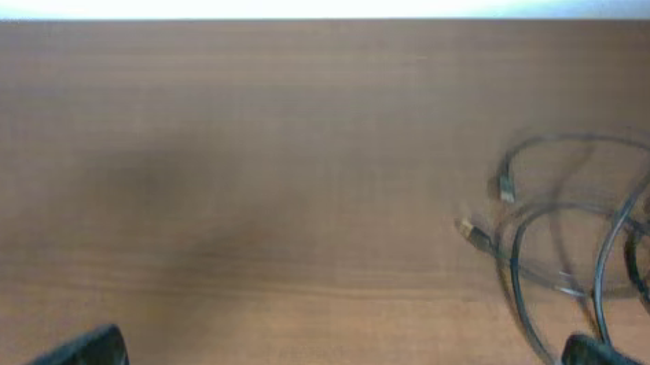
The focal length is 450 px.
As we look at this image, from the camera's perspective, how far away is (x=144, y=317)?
370mm

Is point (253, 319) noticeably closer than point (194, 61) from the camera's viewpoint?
Yes

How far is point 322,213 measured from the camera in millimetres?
427

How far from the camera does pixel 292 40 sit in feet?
2.009

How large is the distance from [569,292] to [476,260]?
79 millimetres

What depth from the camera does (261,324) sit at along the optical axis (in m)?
0.360

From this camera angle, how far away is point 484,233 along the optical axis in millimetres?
396

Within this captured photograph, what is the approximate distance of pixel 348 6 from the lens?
2.062ft

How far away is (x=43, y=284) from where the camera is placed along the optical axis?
0.395 m

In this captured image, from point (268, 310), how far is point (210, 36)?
41.9 centimetres

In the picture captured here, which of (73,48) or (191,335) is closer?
(191,335)

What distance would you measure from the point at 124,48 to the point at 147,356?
436mm

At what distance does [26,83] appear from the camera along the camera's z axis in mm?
582

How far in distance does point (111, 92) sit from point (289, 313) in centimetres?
37.5

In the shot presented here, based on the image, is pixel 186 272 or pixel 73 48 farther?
pixel 73 48

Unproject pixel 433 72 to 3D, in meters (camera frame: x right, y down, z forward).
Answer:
(0.136, -0.138, 0.554)

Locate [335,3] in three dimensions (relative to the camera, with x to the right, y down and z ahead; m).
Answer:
(0.016, -0.249, 0.626)
